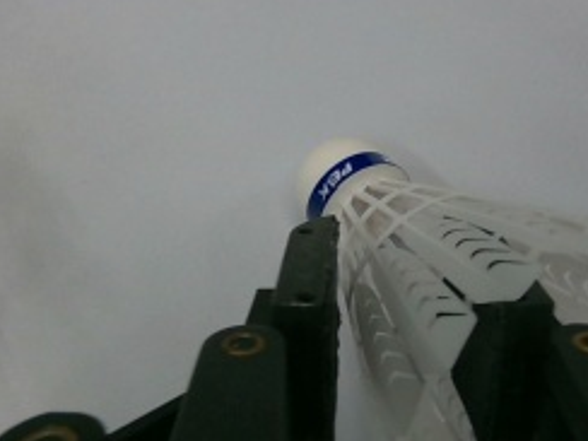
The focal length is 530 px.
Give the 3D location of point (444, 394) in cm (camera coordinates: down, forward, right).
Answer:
(3.0, 8.6, 2.6)

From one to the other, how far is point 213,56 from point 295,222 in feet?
0.23

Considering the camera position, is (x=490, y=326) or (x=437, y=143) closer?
(x=490, y=326)

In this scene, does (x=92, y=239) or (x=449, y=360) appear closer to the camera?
(x=449, y=360)

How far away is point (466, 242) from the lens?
0.09m

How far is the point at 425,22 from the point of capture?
168mm

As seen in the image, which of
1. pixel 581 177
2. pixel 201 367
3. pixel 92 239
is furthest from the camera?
pixel 92 239

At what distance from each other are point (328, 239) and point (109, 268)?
8.6 cm

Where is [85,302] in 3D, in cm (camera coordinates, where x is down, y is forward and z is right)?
(2.3, 15.0, -5.7)

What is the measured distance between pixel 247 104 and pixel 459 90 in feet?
0.22

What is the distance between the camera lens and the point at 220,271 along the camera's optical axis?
0.15 m

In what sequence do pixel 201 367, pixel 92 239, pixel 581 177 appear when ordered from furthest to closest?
pixel 92 239 → pixel 581 177 → pixel 201 367

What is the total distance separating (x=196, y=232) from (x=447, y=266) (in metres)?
0.09

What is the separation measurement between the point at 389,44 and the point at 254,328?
12.4cm

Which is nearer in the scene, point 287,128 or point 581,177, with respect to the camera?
point 581,177

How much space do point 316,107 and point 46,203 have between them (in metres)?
0.09

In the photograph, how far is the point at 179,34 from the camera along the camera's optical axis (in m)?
0.19

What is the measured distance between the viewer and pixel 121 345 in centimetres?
14.3

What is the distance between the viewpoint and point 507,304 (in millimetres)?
70

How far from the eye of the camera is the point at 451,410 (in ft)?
0.29

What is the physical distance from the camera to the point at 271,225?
0.487 feet

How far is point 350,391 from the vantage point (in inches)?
4.36

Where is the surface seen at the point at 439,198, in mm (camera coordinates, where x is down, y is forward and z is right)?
(-5, 110, 31)
